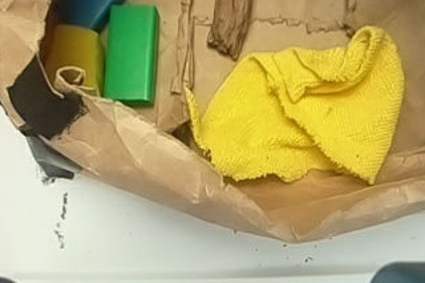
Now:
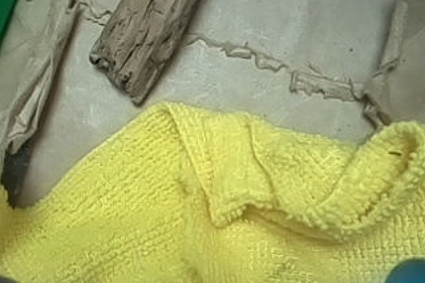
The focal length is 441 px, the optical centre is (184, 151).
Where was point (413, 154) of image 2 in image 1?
[370, 38]
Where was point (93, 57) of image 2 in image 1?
[209, 41]
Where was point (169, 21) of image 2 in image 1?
[243, 14]
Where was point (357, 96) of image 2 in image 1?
[341, 26]
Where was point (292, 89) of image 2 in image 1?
[308, 32]
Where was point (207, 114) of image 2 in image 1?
[273, 53]
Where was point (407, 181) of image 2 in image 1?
[370, 49]
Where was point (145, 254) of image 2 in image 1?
[263, 125]
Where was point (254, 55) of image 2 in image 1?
[285, 20]
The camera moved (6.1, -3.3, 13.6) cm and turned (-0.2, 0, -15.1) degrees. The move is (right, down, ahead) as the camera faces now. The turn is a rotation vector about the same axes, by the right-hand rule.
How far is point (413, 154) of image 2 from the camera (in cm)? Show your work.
Same point in image 1: (370, 38)
Lens distortion: too large to triangulate
Depth ≈ 10.3 cm
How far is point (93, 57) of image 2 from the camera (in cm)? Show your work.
Same point in image 1: (209, 41)
Lens distortion: small
Without the rotation = (209, 41) rotated by (0.2, 0, 15.1) degrees = (237, 50)
Parallax in x = 237 - 93 = 144 px
Pixels from centre = 237 - 184 = 53 px
Depth = (focal length * move right - pixels from centre * move ahead) / parallax = (441 * 6.1 - 53 * 13.6) / 144 = (2690.1 - 720.8) / 144 = 1969.3 / 144 = 13.7 cm
